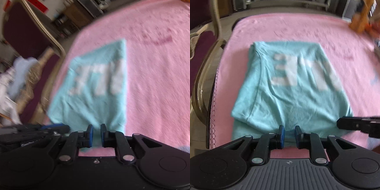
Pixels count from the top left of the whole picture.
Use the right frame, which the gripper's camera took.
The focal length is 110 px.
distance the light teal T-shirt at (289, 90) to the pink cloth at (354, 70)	7.4in.
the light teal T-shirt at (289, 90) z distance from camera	6.6in.
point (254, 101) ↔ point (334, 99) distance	5.1in.
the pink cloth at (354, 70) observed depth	9.0in.
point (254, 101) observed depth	6.3in.
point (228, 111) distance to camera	6.6in.
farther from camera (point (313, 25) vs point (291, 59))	Point (313, 25).
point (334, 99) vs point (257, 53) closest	Point (334, 99).
